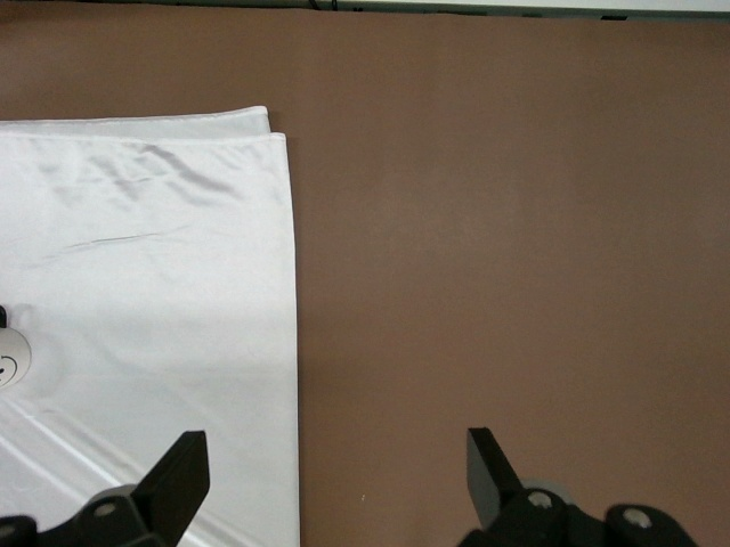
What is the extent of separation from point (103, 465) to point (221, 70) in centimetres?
59.0

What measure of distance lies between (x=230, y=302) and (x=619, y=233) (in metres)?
0.570

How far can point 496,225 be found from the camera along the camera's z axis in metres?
0.632

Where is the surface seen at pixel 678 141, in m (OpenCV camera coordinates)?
(0.450, -0.194, 0.633)

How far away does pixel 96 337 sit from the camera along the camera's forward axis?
2.051 feet

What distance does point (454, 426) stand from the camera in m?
0.643

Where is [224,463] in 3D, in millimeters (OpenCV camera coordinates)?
(-208, 273, 636)

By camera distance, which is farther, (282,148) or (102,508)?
(282,148)

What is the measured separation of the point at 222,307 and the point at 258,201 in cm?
15.9

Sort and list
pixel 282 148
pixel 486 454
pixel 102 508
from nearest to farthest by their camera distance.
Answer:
pixel 102 508 → pixel 486 454 → pixel 282 148

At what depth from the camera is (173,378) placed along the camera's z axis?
24.81 inches

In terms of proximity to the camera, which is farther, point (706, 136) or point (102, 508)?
point (706, 136)

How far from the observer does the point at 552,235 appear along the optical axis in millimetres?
635

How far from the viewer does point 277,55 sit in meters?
0.617

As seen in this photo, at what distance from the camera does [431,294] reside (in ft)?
2.082

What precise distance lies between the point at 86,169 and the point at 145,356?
27.7 centimetres

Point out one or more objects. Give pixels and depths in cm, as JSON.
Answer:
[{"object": "mug", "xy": [9, 358], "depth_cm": 59.1}]

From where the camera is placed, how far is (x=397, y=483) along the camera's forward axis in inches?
25.36
